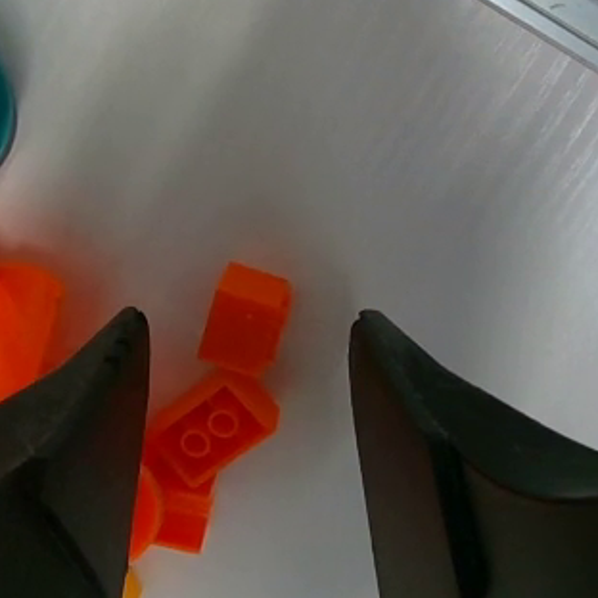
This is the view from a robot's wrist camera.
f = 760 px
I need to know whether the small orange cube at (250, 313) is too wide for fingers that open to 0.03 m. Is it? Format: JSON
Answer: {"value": false}
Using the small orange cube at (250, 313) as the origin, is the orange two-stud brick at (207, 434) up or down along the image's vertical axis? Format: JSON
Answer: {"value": "down"}
